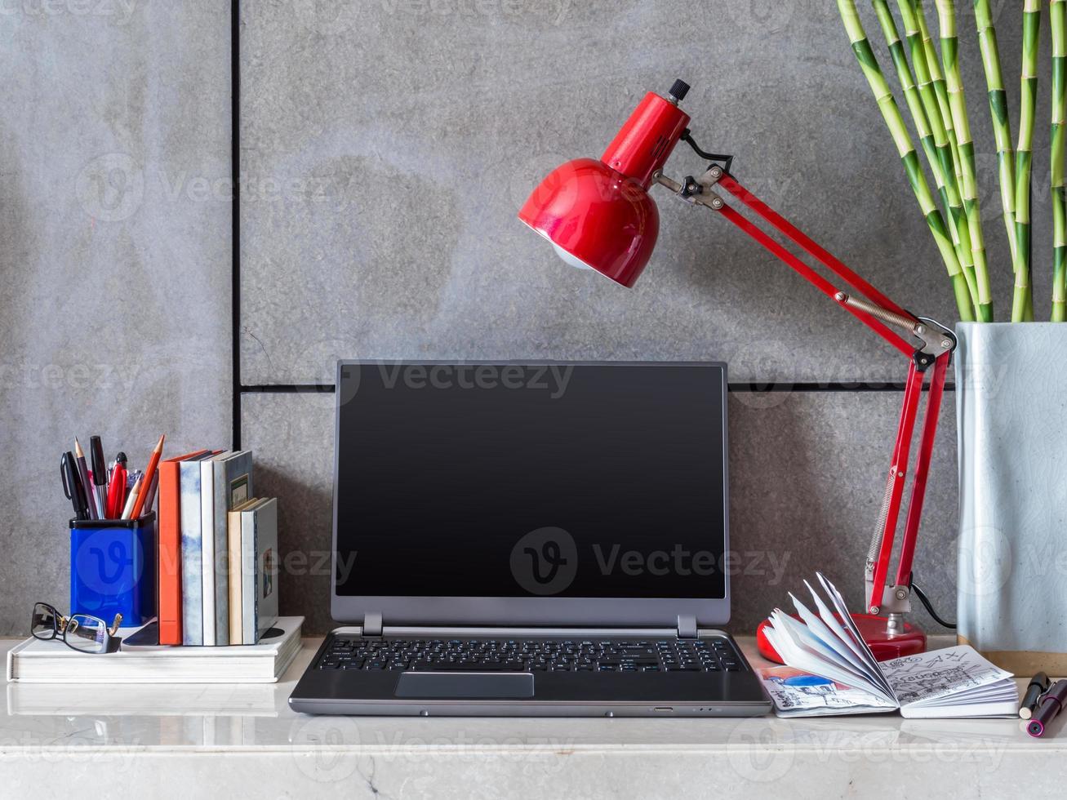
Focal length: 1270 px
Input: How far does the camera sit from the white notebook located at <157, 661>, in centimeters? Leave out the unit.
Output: 111
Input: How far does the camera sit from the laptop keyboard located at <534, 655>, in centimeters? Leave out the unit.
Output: 113
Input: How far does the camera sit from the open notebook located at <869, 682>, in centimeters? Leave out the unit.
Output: 105
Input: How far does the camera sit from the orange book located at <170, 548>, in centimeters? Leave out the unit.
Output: 113
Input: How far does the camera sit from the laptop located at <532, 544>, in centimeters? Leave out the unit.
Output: 121
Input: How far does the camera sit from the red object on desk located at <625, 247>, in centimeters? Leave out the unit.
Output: 111
